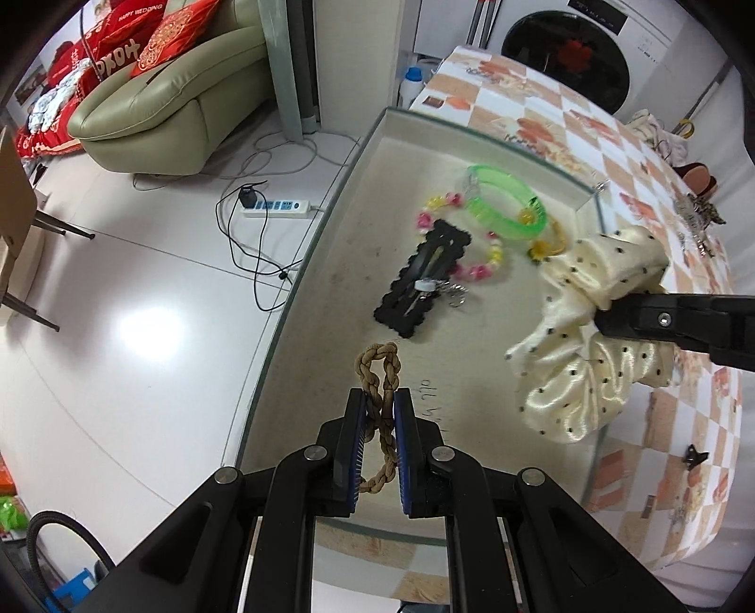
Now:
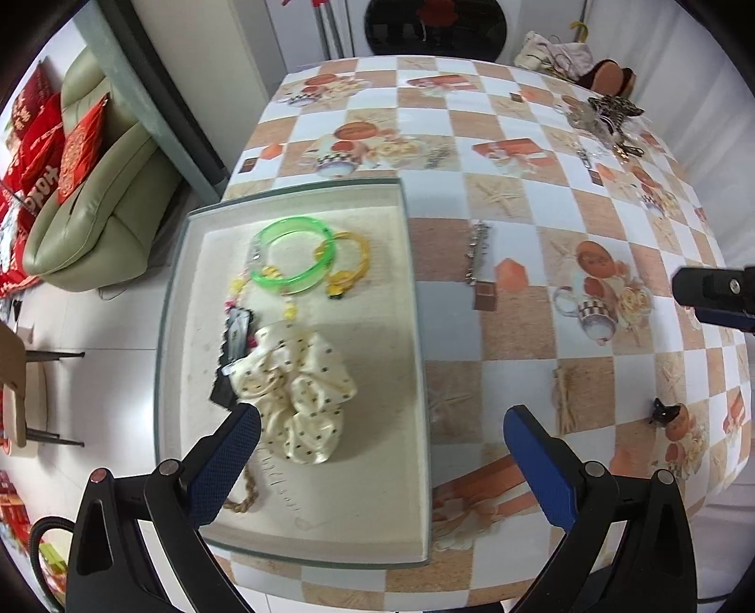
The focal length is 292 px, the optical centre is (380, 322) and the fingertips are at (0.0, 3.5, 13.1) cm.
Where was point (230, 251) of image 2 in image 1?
[419, 168]
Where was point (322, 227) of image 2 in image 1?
[530, 194]
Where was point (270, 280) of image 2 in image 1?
[494, 214]
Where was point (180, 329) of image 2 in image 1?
[338, 220]
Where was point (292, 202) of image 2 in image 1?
[495, 157]
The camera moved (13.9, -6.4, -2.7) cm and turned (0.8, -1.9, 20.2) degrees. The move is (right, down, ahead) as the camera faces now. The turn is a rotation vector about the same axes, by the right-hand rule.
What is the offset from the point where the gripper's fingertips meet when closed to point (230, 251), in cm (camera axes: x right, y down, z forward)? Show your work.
Same point in image 1: (419, 168)
Lens distortion: too large to triangulate
Depth by eye ≈ 25.0 cm
Right of the camera ≈ -14.7 cm
Down from the camera ≈ -6.9 cm
From the fingertips = (right, down, depth) - fingertips = (-14.7, -6.9, 25.0) - (0.0, 3.5, 13.1) = (-14.7, -10.4, 11.9) cm
Would closing now pinch that exact spot? no
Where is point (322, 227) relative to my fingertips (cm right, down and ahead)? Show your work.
Same point in image 1: (530, 194)
Lens distortion: too large to triangulate
Depth by eye ≈ 23.3 cm
Right of the camera ≈ -5.0 cm
Down from the camera ≈ -7.9 cm
From the fingertips = (right, down, depth) - fingertips = (-5.0, -7.9, 23.3) - (0.0, 3.5, 13.1) = (-5.0, -11.4, 10.2) cm
Would closing now pinch that exact spot? no
